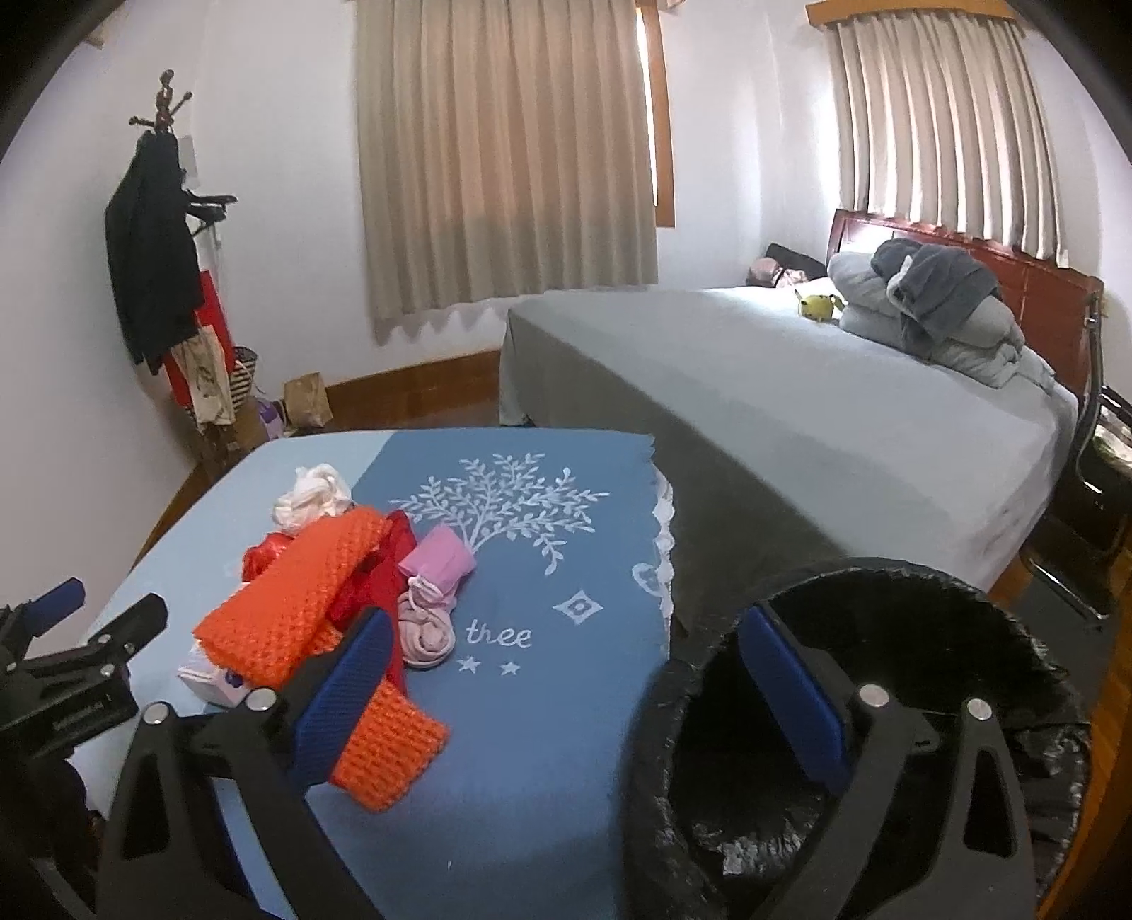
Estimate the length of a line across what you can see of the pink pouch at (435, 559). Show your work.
Real span ≈ 3.8 cm
Endpoints: (418, 543), (458, 581)
Span in the image = sqrt((458 - 418)^2 + (581 - 543)^2) = 55 px
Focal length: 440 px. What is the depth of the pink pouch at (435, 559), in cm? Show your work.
Depth = focal length * real span / span in the image = 440 * 3.8 / 55 = 30.4 cm
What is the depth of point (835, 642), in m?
0.26
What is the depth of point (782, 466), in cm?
54.8
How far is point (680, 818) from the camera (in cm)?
15.3
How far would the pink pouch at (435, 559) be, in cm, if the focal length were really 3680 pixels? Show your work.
Depth = focal length * real span / span in the image = 3680 * 3.8 / 55 = 254.3 cm
